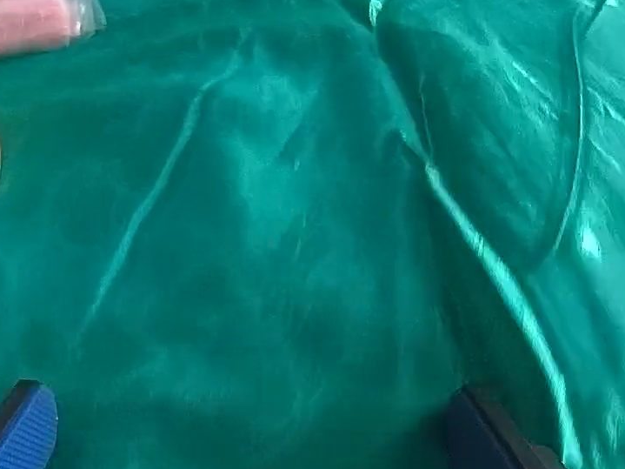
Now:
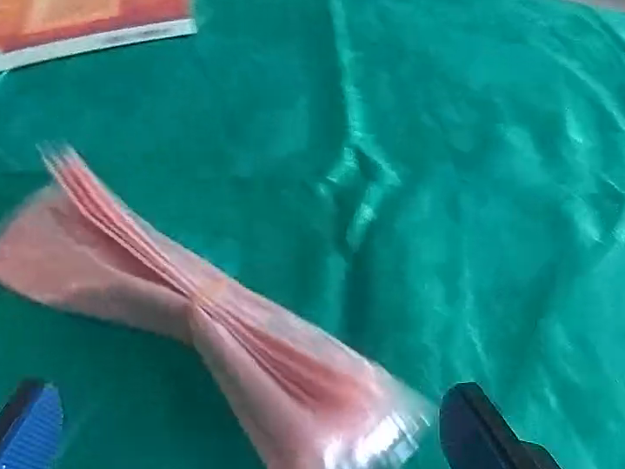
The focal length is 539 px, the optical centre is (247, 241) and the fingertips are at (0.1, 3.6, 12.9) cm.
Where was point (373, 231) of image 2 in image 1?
[388, 12]
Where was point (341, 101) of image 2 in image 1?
out of view
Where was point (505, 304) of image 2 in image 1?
[537, 49]
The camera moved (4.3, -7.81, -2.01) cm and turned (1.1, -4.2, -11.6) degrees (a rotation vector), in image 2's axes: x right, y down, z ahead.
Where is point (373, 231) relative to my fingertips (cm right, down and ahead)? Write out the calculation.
Same point in image 1: (388, 12)
Lens distortion: too large to triangulate
Depth by eye: about 24.0 cm
Right of the camera = (x - centre x) * depth / focal length = (373 - 247) * 24.0 / 539 = 5.6 cm
Down from the camera = (y - centre y) * depth / focal length = (231 - 241) * 24.0 / 539 = -0.4 cm
From the fingertips = (right, down, depth) - fingertips = (5.6, -0.4, 24.0) - (0.1, 3.6, 12.9) = (5.5, -4.0, 11.1) cm
If I closed now, would that point be between the fingertips? no
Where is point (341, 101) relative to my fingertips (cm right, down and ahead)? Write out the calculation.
Same point in image 1: out of view, so can't triangulate
Depth by eye: about 30.4 cm
Right of the camera: about 5.4 cm
Down from the camera: about -8.2 cm
From the fingertips = (right, down, depth) - fingertips = (5.4, -8.2, 30.4) - (0.1, 3.6, 12.9) = (5.3, -11.8, 17.5) cm
If I closed now, would that point be between the fingertips? no
